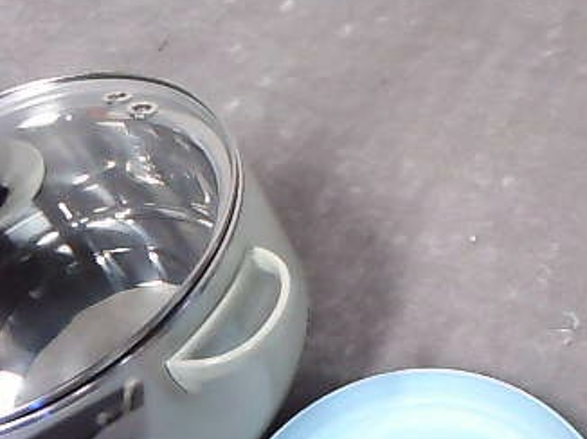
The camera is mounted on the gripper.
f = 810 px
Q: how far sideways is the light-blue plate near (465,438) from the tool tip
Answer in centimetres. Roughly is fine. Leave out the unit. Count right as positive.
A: 4
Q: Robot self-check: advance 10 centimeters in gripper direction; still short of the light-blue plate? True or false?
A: true
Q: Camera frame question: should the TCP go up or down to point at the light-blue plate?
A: down
